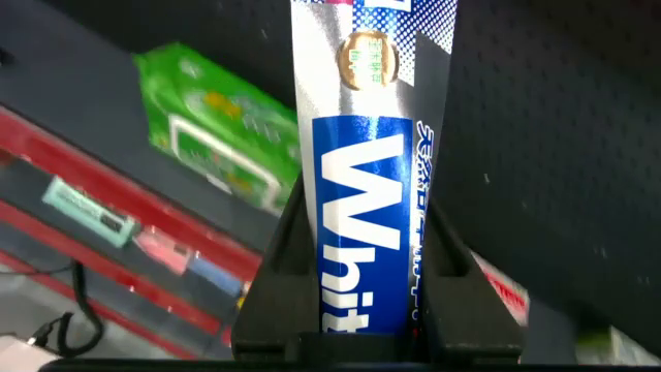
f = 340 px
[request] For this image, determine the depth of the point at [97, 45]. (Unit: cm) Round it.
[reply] Around 41 centimeters.
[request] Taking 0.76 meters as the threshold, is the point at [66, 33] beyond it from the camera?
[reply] No.
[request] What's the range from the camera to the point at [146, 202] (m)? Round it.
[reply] It's 0.34 meters away.
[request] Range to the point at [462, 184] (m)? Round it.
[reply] About 0.55 meters from the camera.
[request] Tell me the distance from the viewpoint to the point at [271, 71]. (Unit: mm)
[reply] Approximately 491 millimeters.
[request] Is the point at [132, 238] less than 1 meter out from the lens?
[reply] Yes.
